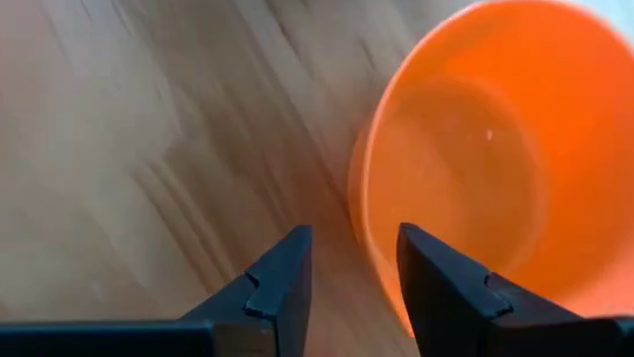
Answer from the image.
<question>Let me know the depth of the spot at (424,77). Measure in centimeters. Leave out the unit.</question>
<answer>15</answer>
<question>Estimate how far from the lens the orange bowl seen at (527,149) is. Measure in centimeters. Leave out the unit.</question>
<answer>16</answer>
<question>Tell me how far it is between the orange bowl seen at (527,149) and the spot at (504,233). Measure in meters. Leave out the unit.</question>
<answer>0.04</answer>
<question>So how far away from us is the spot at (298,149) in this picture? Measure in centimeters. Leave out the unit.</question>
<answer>14</answer>
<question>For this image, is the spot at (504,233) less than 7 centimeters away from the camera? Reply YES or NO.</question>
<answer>NO</answer>
